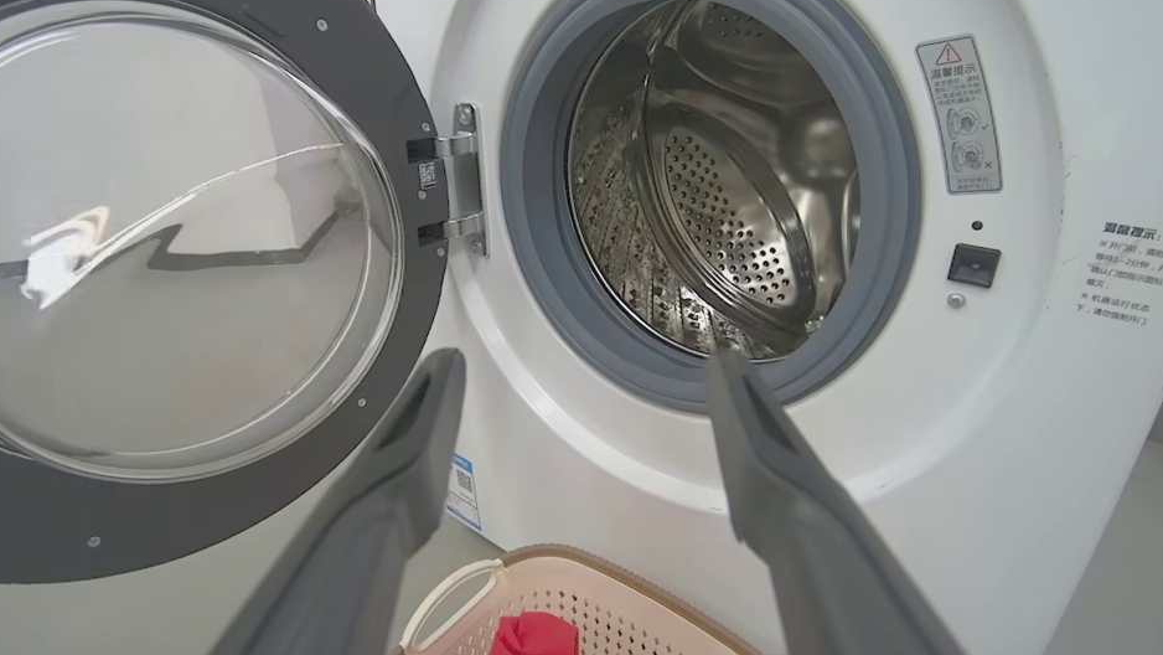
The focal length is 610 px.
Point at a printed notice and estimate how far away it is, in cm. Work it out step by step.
Location: (949, 60)
Opposite edges: (945, 40), (980, 191)
Apparent span = √((980 - 945)² + (191 - 40)²) = 155 px
Real span ≈ 8.1 cm
Distance = focal length × real span / apparent span = 610 × 8.1 / 155 = 31.9 cm
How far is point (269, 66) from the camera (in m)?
0.41
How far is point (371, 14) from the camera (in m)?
0.46
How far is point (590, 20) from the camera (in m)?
0.44
